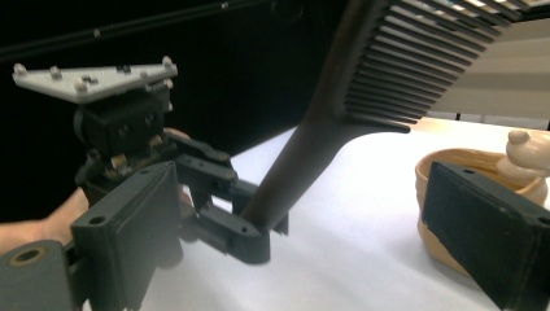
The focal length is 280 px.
How far into the scene is the spot at (84, 64), counting from the camera? Answer in a sentence.
I'd say 1.005 meters.
How far into the scene is the spot at (254, 55), counting from the camera? Answer in a sentence.
I'd say 1.394 meters.
How far into the scene is the spot at (260, 217), counting from the camera? Answer in a sentence.
I'd say 0.137 meters.
How far into the scene is the spot at (484, 145), counting from the camera? Answer in a sentence.
I'd say 0.366 meters.
How far into the scene is the spot at (186, 281), counting from the camera? Answer in a sentence.
I'd say 0.286 meters.
How far into the scene is the spot at (191, 121), counting from the camera? Answer in a sentence.
I'd say 1.273 meters.
In this picture, how far from the camera is the spot at (492, 283)? Tell me briefly.
0.065 meters, roughly.
